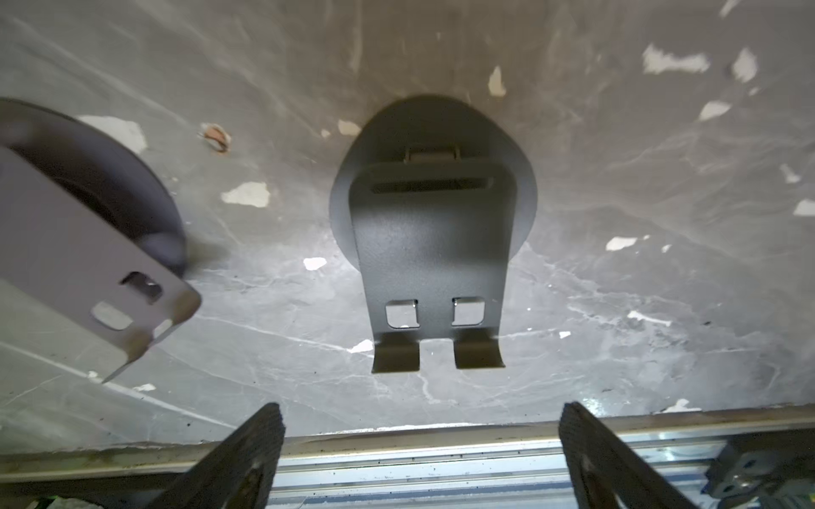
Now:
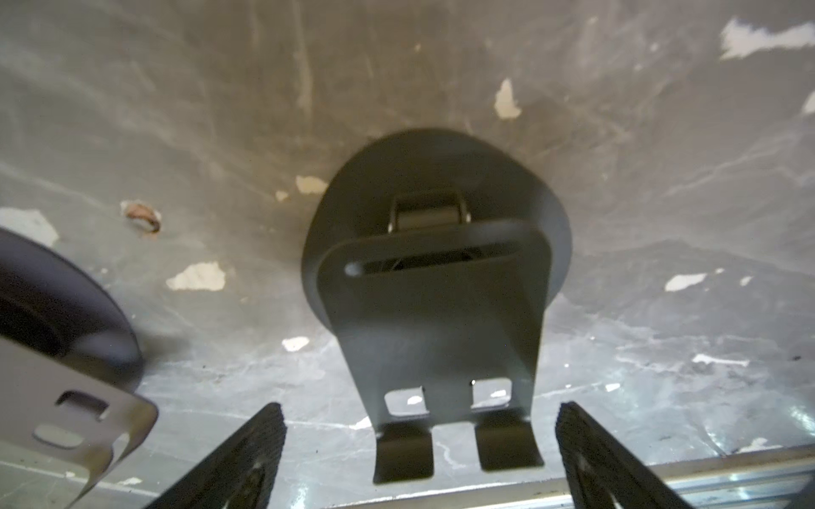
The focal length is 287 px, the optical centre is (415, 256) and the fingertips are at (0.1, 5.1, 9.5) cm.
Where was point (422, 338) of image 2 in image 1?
[420, 254]
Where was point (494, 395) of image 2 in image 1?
[471, 315]
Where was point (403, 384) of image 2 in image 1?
[402, 295]
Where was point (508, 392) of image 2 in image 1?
[481, 312]
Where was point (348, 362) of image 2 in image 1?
[361, 274]
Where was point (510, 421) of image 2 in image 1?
[481, 338]
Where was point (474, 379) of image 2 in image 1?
[457, 298]
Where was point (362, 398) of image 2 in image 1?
[367, 309]
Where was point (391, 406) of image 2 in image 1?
[389, 317]
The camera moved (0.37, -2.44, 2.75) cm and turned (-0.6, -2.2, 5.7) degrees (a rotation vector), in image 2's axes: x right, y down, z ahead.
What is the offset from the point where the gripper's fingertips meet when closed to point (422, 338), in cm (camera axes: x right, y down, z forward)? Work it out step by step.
Match in image 1: (420, 254)
Lens distortion: small
Corrected for the turn = (420, 254) rotated by (0.6, 2.2, -5.7) degrees = (431, 250)
Shift in y = 250 - 338 = -88 px
Pixels from centre = 250 - 256 = -6 px
Depth = (focal length × move down - pixels from centre × move ahead) / shift = (287 × (-2.44) - (-6) × 2.75) / (-88) = (-700.28 - (-16.5)) / (-88) = -683.78 / (-88) = 7.8 cm
Right of the camera = (x - centre x) × depth / focal length = (422 - 415) × 7.8 / 287 = 0.2 cm
Down from the camera = (y - centre y) × depth / focal length = (338 - 256) × 7.8 / 287 = 2.2 cm
From the fingertips = (right, down, depth) - fingertips = (0.2, 2.2, 7.8) - (0.1, 5.1, 9.5) = (0.1, -2.9, -1.7) cm
If I closed now, would that point be between the fingertips? no
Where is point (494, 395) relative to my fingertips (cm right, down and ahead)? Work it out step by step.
Match in image 1: (471, 315)
Lens distortion: small
Corrected for the turn = (471, 315) rotated by (0.6, 2.2, -5.7) degrees = (488, 306)
Shift in y = 306 - 395 = -89 px
Pixels from centre = 306 - 256 = 50 px
Depth = (focal length × move down - pixels from centre × move ahead) / shift = (287 × (-2.44) - 50 × 2.75) / (-89) = (-700.28 - 137.5) / (-89) = -837.78 / (-89) = 9.4 cm
Right of the camera ≈ 2.6 cm
Down from the camera ≈ 4.3 cm
From the fingertips = (right, down, depth) - fingertips = (2.6, 4.3, 9.4) - (0.1, 5.1, 9.5) = (2.5, -0.8, -0.1) cm
If I closed now, would that point be between the fingertips? maybe
